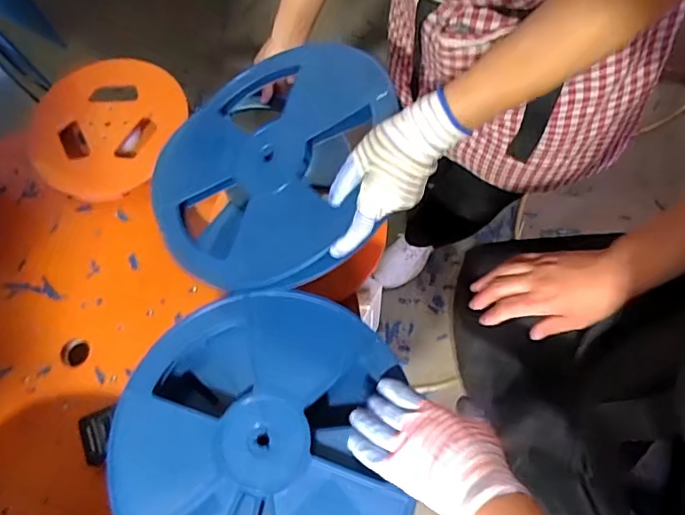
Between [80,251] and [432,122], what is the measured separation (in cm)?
62.1

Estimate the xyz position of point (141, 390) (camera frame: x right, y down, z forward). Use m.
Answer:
(-0.217, 0.144, 0.566)

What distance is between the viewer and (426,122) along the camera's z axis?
48.4cm

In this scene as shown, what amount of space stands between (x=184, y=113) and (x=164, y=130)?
0.044m

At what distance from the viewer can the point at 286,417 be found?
21.73 inches

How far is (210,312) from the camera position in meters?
0.599

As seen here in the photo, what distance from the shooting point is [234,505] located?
55.2cm

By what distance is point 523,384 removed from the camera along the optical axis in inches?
25.64

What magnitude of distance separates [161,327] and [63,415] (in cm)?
18.2

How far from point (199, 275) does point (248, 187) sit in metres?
0.118

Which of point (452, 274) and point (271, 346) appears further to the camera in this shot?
point (452, 274)

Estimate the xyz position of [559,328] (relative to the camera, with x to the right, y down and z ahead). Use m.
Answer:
(0.226, 0.075, 0.546)

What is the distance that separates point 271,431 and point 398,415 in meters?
0.139

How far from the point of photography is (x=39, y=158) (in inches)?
34.29

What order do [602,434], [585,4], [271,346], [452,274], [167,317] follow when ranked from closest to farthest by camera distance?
[585,4] → [602,434] → [271,346] → [167,317] → [452,274]

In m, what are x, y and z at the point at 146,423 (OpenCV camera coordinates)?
(-0.208, 0.176, 0.557)

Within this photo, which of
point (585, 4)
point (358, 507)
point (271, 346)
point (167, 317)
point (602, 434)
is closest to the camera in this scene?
point (585, 4)

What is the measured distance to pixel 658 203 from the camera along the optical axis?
1.324m

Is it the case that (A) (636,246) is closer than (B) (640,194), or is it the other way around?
(A) (636,246)

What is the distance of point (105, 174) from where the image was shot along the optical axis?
0.861m

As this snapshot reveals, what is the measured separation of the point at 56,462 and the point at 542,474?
0.650 m

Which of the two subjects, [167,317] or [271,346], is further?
[167,317]

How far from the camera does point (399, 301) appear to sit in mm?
1266
